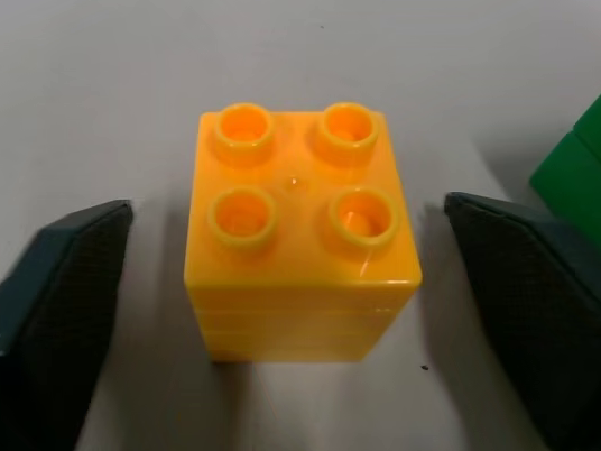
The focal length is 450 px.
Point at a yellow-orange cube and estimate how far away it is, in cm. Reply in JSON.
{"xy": [297, 244], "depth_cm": 6.5}
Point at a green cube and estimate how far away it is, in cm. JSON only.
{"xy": [578, 158], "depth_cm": 9.1}
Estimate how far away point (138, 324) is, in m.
0.09
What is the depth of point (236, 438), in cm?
7.4
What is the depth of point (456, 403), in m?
0.08
